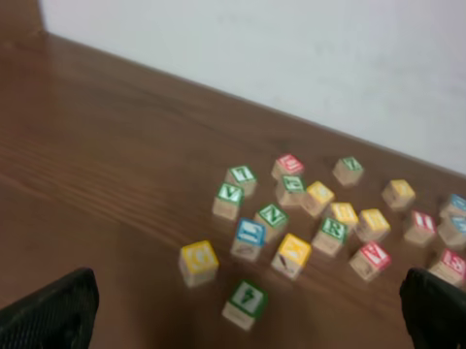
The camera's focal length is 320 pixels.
### Could the gripper sweep through the whole right half of the photo and hit the red-faced cube near 450,269?
Yes.

### Turned upside down, would this picture show the yellow cube near 290,258 on the gripper's left?
Yes.

### If I exchange the positions of the red-faced cube near 450,269 and the yellow cube near 290,258, which way does the yellow cube near 290,258 travel in this photo, right or left?
Right.

